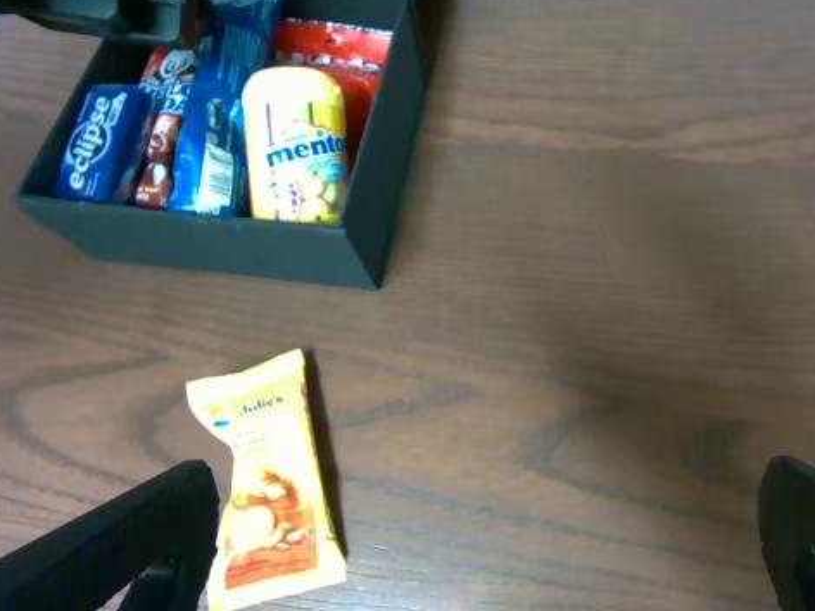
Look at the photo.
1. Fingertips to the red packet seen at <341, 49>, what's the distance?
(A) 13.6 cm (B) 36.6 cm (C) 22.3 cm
B
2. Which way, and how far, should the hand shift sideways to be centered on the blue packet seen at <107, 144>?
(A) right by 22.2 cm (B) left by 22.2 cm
B
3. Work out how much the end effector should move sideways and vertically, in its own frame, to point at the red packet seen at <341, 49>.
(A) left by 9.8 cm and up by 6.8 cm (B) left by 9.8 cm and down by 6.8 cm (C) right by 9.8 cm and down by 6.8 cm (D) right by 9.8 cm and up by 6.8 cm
A
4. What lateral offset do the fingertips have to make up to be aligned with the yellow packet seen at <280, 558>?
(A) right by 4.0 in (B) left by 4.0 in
B
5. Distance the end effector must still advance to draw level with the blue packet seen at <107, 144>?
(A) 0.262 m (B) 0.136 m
A
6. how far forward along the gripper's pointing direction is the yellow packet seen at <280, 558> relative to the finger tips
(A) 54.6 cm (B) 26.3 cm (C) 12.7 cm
C
